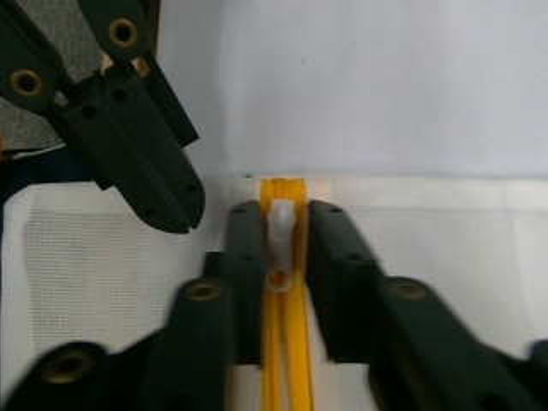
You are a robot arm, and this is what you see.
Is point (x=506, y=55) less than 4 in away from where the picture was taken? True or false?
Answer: False
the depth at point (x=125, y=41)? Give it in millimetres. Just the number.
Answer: 70
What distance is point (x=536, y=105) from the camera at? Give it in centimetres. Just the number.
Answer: 13.2
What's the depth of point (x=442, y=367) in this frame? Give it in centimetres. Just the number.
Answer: 4.5
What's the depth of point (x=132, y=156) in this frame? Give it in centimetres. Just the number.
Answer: 7.7
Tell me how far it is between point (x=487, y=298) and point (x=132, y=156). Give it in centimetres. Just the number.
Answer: 11.3
